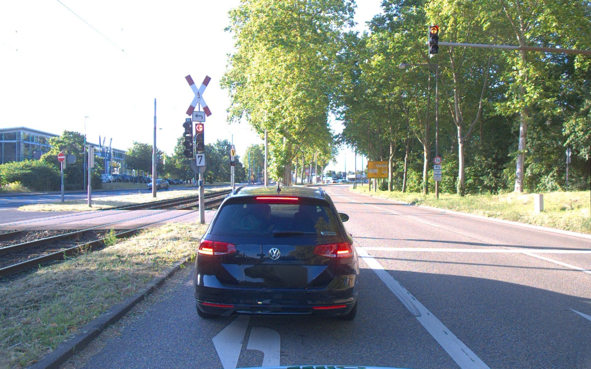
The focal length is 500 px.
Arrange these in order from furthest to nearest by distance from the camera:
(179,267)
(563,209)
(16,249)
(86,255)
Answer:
(563,209)
(16,249)
(86,255)
(179,267)

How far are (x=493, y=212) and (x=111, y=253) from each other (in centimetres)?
1896

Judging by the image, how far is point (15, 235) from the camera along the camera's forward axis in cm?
1467

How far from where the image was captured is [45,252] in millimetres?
11634

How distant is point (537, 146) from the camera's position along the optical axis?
115 feet

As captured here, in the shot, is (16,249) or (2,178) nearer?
(16,249)

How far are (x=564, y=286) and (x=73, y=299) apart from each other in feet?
23.1

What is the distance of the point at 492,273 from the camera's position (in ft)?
28.4

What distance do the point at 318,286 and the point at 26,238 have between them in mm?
12614

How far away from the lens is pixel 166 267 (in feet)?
26.7

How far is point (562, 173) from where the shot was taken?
134ft

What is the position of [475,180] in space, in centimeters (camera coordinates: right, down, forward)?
(1835, -12, 5221)

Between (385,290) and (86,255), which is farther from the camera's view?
(86,255)

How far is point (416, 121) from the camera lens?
50.1 meters

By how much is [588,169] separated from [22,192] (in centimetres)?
5473

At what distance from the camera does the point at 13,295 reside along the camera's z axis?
6.25 metres

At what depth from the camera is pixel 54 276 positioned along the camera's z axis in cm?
729

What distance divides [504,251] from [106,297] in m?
9.01

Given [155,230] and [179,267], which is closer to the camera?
[179,267]

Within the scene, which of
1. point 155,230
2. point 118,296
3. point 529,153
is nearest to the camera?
point 118,296

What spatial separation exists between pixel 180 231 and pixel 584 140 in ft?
83.7

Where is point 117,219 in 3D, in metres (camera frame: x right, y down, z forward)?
(-7.20, 1.44, 19.60)

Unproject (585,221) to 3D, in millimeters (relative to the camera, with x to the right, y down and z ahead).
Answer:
(8998, 1216, 15680)
